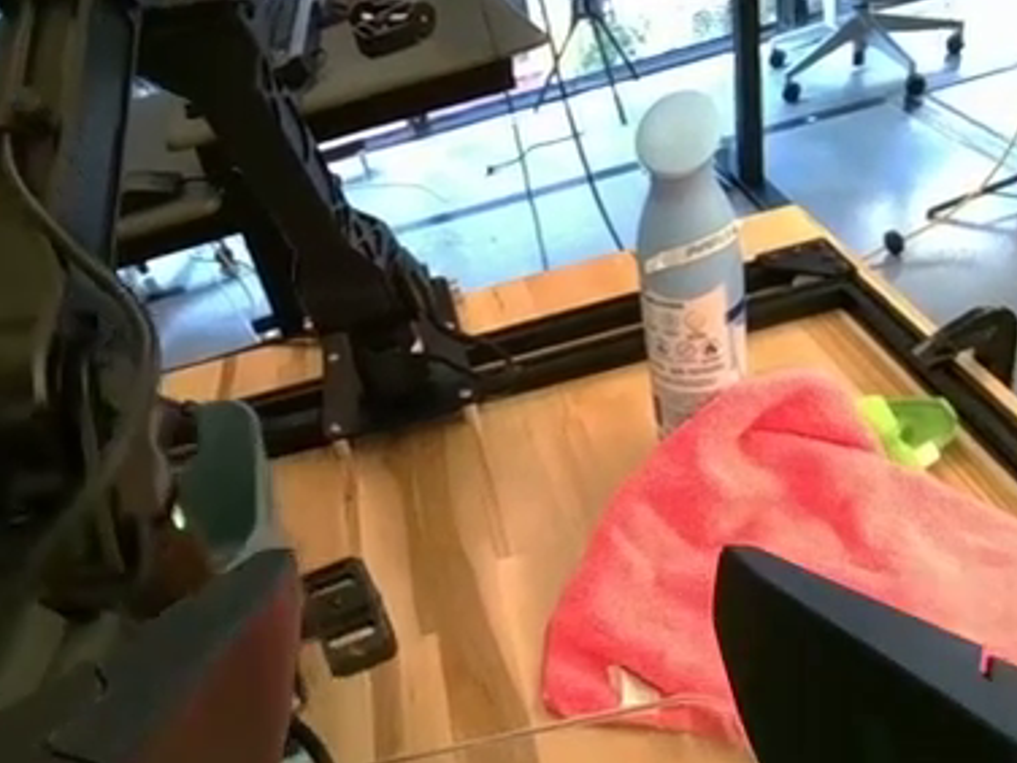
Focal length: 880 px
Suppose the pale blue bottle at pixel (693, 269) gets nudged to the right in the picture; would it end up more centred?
no
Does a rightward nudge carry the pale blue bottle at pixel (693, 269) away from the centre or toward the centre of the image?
away from the centre
